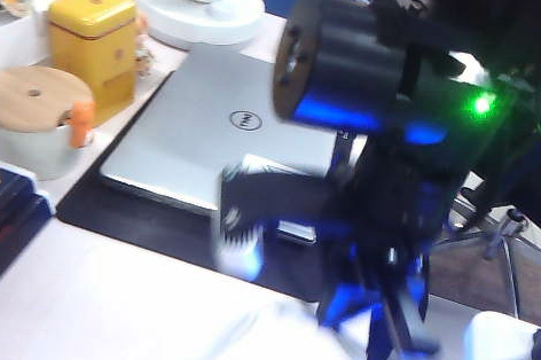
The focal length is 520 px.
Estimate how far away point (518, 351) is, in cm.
48.9
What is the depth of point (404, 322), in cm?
24.4
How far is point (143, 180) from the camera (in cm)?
52.8
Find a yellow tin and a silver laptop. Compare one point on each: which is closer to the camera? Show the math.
Yellow tin: at (92, 32), depth ≈ 53.2 cm
Silver laptop: at (210, 118), depth ≈ 62.8 cm
Depths: 53.2 < 62.8
Answer: yellow tin
